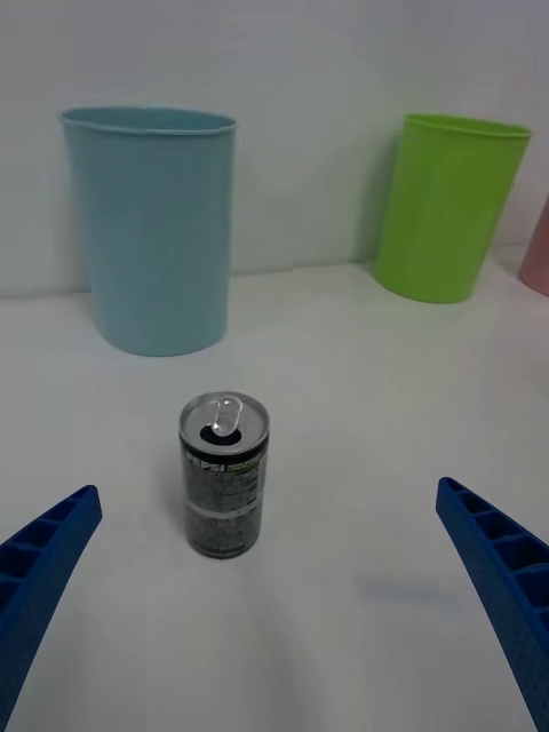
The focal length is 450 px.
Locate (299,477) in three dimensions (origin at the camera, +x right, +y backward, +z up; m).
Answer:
(0.020, -0.346, -0.084)

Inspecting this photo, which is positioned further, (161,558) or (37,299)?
(37,299)

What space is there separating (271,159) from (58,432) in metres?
0.433

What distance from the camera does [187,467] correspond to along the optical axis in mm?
252

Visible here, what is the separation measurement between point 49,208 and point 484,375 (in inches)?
20.89

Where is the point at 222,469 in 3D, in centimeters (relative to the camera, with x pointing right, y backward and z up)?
(-2.7, -24.2, -5.4)

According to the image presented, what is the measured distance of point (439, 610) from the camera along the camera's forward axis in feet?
0.873

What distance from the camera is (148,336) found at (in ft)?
1.531

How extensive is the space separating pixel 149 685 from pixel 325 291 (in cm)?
52.9

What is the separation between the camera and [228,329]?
1.784ft

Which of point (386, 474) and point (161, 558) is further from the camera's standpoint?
point (386, 474)

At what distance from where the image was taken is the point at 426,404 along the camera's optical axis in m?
0.436

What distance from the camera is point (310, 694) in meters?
0.225

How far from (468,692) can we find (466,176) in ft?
1.657

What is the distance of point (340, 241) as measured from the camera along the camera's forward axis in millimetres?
704

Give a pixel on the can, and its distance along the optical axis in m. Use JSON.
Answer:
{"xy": [224, 475], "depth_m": 0.244}

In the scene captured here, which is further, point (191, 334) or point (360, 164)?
point (360, 164)

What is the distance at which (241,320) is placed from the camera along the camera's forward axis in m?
0.565
